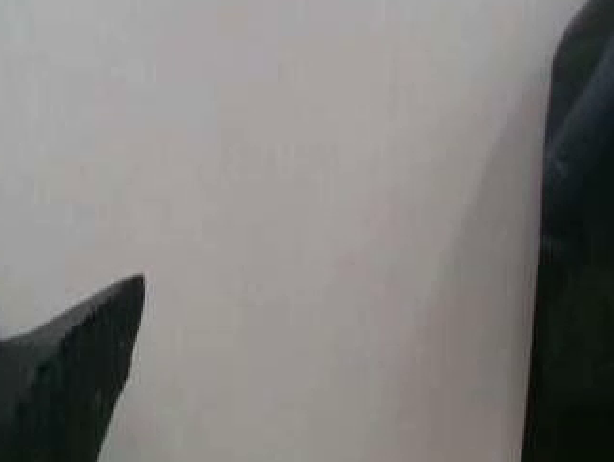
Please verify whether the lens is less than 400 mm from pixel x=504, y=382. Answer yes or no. No
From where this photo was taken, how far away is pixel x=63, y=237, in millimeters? ~502 mm
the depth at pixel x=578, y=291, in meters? ~0.400 m
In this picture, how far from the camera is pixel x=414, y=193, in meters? ~0.480 m
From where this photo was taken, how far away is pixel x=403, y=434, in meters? ~0.522 m
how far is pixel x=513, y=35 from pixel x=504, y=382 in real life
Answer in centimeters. ~21.0 cm
